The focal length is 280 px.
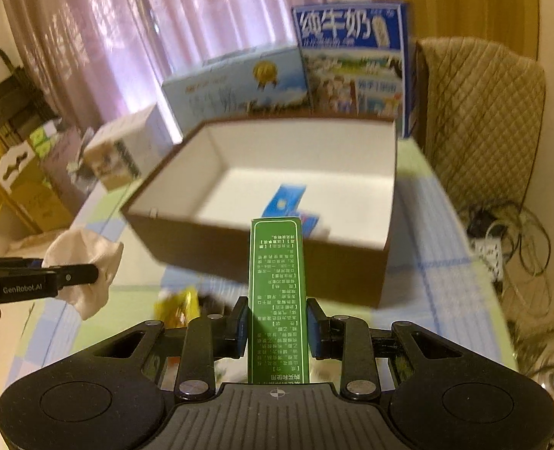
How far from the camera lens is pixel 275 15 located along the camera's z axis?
1106 millimetres

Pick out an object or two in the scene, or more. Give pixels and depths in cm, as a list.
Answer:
- cloth (107, 260): 23.9 cm
- yellow packet (178, 308): 31.1 cm
- tall green medicine carton (278, 297): 12.8 cm
- quilted chair (484, 125): 55.0 cm

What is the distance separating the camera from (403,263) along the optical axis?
13.31 inches

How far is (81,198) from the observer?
112.0 centimetres

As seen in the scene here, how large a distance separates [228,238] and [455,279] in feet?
0.913

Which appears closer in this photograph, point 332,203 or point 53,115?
point 332,203

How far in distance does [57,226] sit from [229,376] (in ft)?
4.319

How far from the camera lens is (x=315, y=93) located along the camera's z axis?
56.9 cm

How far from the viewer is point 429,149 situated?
607mm

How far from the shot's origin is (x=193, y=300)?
0.311 m

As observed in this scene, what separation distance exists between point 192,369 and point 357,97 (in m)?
0.575

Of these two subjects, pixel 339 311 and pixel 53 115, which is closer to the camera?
pixel 339 311

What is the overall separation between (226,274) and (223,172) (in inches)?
10.55

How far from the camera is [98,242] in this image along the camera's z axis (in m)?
0.241

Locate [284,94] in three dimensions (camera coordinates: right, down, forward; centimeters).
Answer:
(1.4, -25.6, 52.2)

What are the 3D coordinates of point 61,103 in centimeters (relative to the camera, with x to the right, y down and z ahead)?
(-144.2, -83.5, 138.8)

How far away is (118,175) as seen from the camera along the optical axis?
1.994 ft

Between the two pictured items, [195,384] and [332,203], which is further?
[332,203]
